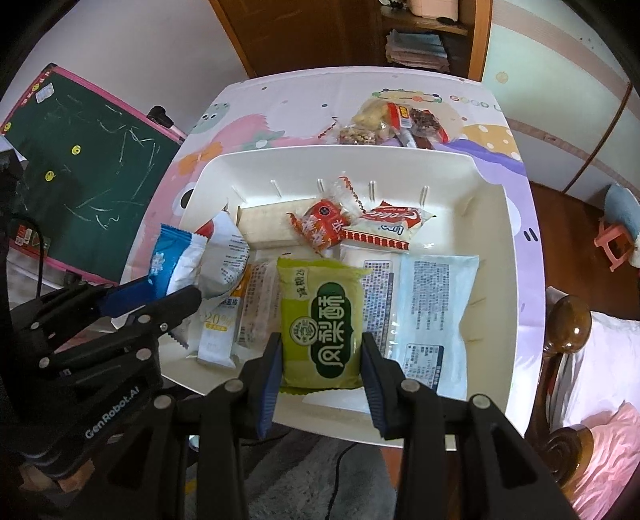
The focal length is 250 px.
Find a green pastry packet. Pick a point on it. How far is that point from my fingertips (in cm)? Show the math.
Where the fingertips would meet: pixel (322, 343), depth ≈ 12.9 cm
Green pastry packet: pixel (320, 324), depth ≈ 11.2 cm
Forward = object depth − fingertip depth = 11.2 − 12.9 = -1.7 cm
Right of the fingertips ≈ -0.1 cm
Down from the fingertips ≈ -1.4 cm
Straight-line distance = √(forward² + right² + down²) = √((-1.7)² + (-0.1)² + (-1.4)²) = 2.2 cm
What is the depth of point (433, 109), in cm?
31.2
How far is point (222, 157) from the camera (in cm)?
24.2
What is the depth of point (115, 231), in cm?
48.3
